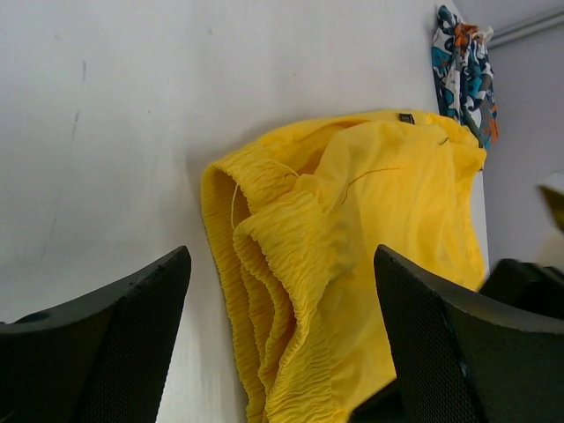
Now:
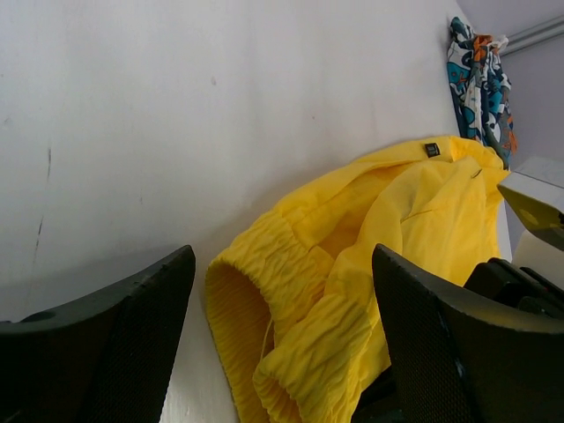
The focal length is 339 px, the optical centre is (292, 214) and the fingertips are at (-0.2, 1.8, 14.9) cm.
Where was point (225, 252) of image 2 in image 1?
[215, 161]
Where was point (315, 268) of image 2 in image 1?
[287, 187]
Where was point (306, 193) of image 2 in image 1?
[283, 132]
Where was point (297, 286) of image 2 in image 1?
[270, 193]
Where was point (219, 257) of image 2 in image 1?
[211, 164]
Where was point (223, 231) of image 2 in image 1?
[216, 153]
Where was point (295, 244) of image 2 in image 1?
[272, 167]
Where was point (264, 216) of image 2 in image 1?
[249, 144]
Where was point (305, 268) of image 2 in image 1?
[279, 185]
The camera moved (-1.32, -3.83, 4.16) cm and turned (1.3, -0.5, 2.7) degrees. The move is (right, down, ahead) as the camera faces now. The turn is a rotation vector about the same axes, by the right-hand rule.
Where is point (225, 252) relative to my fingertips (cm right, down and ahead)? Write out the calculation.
Same point in image 1: (215, 161)
Lens distortion: small
Corrected for the turn = (215, 161) rotated by (-1.3, 0.5, -2.7) degrees = (216, 173)
Shift in y = 173 − 252 = -79 px
Pixels from centre = 173 − 214 = -41 px
Depth = (focal length × move down − pixels from centre × move ahead) ÷ shift = (339 × (-3.83) − (-41) × 4.16) ÷ (-79) = (-1298.37 − (-170.56)) ÷ (-79) = -1127.81 ÷ (-79) = 14.3 cm
Right of the camera = (x − centre x) × depth ÷ focal length = (225 − 292) × 14.3 ÷ 339 = -2.8 cm
Down from the camera = (y − centre y) × depth ÷ focal length = (252 − 214) × 14.3 ÷ 339 = 1.6 cm
Offset = (right, down, depth) − fingertips = (-2.8, 1.6, 14.3) − (-0.2, 1.8, 14.9) = (-2.6, -0.2, -0.6) cm
Between the fingers? maybe
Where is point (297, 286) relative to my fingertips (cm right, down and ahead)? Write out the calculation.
Same point in image 1: (270, 193)
Lens distortion: small
Corrected for the turn = (270, 193) rotated by (-1.3, 0.5, -2.7) degrees = (272, 202)
Shift in y = 202 − 286 = -84 px
Pixels from centre = 202 − 214 = -12 px
Depth = (focal length × move down − pixels from centre × move ahead) ÷ shift = (339 × (-3.83) − (-12) × 4.16) ÷ (-84) = (-1298.37 − (-49.92)) ÷ (-84) = -1248.45 ÷ (-84) = 14.9 cm
Right of the camera = (x − centre x) × depth ÷ focal length = (297 − 292) × 14.9 ÷ 339 = 0.2 cm
Down from the camera = (y − centre y) × depth ÷ focal length = (286 − 214) × 14.9 ÷ 339 = 3.2 cm
Offset = (right, down, depth) − fingertips = (0.2, 3.2, 14.9) − (-0.2, 1.8, 14.9) = (0.4, 1.4, 0.0) cm
Between the fingers? yes
